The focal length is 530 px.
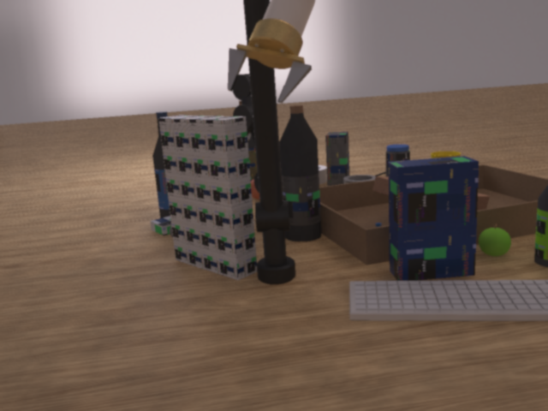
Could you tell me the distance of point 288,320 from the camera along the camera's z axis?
866 millimetres

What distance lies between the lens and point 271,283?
39.70 inches

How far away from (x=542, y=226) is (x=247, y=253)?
0.562 m

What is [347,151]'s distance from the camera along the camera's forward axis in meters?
1.711

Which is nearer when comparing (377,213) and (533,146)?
(377,213)

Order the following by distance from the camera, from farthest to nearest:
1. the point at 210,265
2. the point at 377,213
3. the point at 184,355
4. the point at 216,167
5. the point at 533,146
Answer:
the point at 533,146 → the point at 377,213 → the point at 210,265 → the point at 216,167 → the point at 184,355

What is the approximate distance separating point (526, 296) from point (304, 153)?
544mm

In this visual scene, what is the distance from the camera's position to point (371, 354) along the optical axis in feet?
2.465

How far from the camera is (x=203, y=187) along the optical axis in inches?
41.38

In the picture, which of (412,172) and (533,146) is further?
(533,146)

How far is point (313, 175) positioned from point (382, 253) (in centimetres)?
25.0

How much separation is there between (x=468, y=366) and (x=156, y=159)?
0.988m

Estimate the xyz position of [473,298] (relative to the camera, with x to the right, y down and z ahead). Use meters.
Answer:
(0.324, 0.151, 0.863)

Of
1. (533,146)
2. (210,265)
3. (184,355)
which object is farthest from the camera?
(533,146)

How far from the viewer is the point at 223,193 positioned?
1.011 metres

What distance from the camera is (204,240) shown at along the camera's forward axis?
42.87 inches

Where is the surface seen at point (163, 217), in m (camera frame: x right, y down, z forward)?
(-0.298, 0.033, 1.430)

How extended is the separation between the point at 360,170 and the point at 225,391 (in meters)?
1.419

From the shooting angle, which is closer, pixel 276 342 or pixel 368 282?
pixel 276 342

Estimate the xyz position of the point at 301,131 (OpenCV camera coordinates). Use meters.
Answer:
(0.062, -0.166, 1.191)

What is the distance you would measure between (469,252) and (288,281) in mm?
338

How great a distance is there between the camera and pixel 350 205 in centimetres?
148.1

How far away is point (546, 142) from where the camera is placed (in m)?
2.333
